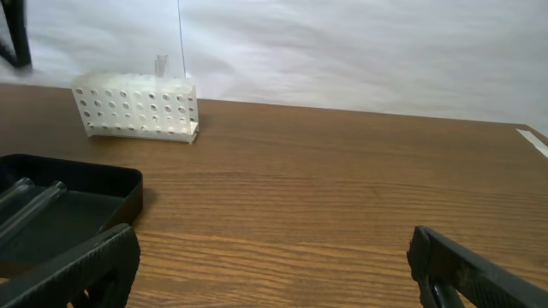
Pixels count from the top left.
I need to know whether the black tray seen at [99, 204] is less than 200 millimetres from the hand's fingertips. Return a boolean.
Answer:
false
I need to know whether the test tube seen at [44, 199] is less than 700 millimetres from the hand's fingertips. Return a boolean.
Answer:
true
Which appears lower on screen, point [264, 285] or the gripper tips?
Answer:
point [264, 285]
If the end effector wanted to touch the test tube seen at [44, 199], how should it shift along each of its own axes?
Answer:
left by 274 millimetres, down by 128 millimetres and forward by 188 millimetres
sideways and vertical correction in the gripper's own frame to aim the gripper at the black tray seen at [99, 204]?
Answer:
left by 212 millimetres and down by 136 millimetres
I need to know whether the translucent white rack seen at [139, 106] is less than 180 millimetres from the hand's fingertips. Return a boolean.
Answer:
false
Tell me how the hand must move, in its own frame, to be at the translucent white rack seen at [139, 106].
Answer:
left by 216 millimetres, down by 66 millimetres and forward by 349 millimetres
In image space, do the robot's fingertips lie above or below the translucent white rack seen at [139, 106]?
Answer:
below
